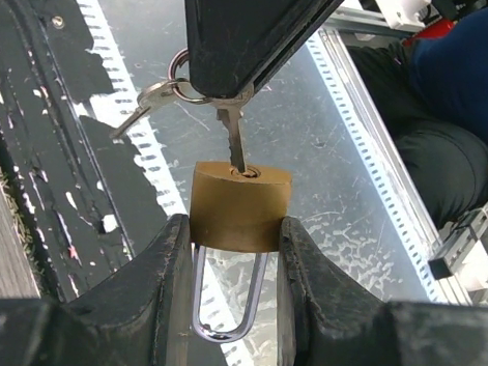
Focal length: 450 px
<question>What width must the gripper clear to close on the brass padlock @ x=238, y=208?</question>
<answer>Looks like 2.9 centimetres.</answer>
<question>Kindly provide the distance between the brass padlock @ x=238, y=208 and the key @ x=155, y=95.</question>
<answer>That's roughly 4.1 centimetres.</answer>
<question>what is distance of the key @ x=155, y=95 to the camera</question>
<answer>Maybe 11.7 centimetres.</answer>
